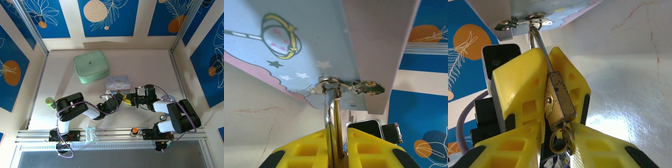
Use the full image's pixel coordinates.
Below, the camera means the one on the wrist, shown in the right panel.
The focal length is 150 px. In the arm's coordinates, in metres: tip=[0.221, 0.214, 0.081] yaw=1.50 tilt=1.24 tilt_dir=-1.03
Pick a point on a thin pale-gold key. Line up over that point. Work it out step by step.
Thin pale-gold key: at (564, 124)
Going straight down, the gripper lands at: (650, 87)
Gap right in the image ≈ 0.002 m
Gap up in the image ≈ 0.012 m (measured parallel to the ground, though from here the point appears below the landing spot)
Image right, in the arm's axes = (cos(yaw), sin(yaw)) = (cos(1.50), sin(1.50)) = (0.071, 0.997)
Image up, in the arm's axes = (-sin(yaw), cos(yaw)) = (-0.997, 0.071)
Move = gap right × image right + gap up × image up = 0.002 × (0.071, 0.997) + 0.012 × (-0.997, 0.071) = (-0.012, 0.003) m
Target = tip + move = (0.221, 0.214) + (-0.012, 0.003) = (0.209, 0.217) m
Length of the move = √((-0.012)² + 0.003²) = 0.012 m
Lined up already (within 0.02 m)? 0.012 < 0.02, so yes
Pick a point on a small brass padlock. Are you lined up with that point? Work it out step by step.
Small brass padlock: at (559, 101)
Going straight down, the gripper lands at: (650, 87)
Gap right in the image ≈ -0.007 m
Gap up in the image ≈ 0.025 m (measured parallel to the ground, though from here the point appears below the landing spot)
Image right, in the arm's axes = (cos(yaw), sin(yaw)) = (cos(1.50), sin(1.50)) = (0.071, 0.997)
Image up, in the arm's axes = (-sin(yaw), cos(yaw)) = (-0.997, 0.071)
Move = gap right × image right + gap up × image up = -0.007 × (0.071, 0.997) + 0.025 × (-0.997, 0.071) = (-0.025, -0.005) m
Target = tip + move = (0.221, 0.214) + (-0.025, -0.005) = (0.196, 0.209) m
Length of the move = √((-0.025)² + (-0.005)²) = 0.025 m
Lined up (within 0.02 m)? 0.025 ≥ 0.02, so no
